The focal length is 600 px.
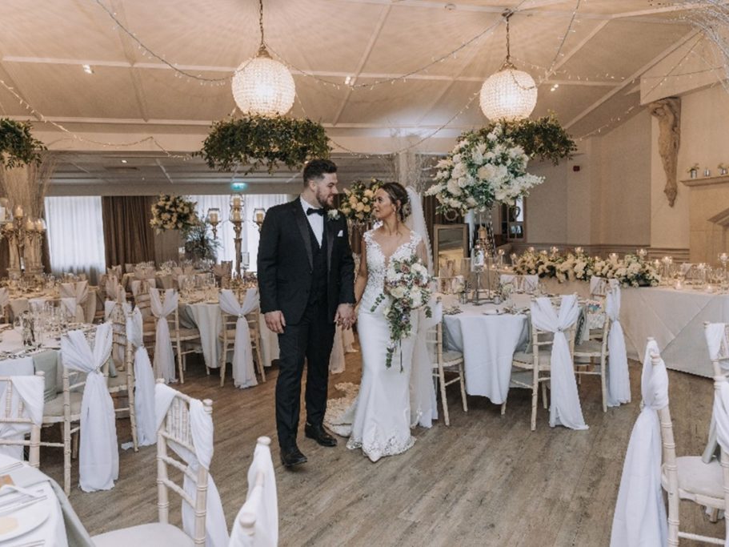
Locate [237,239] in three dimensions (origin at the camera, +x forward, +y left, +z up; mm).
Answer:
(7613, 1626, 429)

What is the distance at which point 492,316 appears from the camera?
4.89 metres

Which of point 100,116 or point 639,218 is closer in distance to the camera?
point 100,116

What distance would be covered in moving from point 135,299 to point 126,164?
539cm

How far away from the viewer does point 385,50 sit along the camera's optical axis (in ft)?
25.1

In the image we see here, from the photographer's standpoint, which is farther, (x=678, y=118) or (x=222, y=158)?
(x=678, y=118)

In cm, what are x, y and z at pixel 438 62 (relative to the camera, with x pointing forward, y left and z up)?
(803, -99, 284)

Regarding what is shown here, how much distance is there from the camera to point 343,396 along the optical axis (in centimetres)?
569

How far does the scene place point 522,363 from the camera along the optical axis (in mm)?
4822

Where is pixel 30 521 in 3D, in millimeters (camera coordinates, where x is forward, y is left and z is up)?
(1534, 862, -641)

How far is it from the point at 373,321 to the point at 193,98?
18.8 ft

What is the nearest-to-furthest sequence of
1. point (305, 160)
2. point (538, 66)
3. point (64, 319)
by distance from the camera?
point (64, 319) < point (305, 160) < point (538, 66)

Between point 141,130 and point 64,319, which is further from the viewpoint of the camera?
point 141,130

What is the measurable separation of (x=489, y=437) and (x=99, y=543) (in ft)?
10.0

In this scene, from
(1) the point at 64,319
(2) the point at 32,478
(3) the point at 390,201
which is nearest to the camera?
(2) the point at 32,478

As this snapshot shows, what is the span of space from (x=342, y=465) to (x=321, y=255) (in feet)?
4.63

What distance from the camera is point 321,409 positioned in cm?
434

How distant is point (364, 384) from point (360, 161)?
28.7ft

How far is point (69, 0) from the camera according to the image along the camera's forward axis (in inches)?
238

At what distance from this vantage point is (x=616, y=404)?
17.0 feet

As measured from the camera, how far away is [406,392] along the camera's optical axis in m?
4.20

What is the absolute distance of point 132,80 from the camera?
7747 mm

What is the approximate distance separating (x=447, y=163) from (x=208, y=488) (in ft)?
11.8
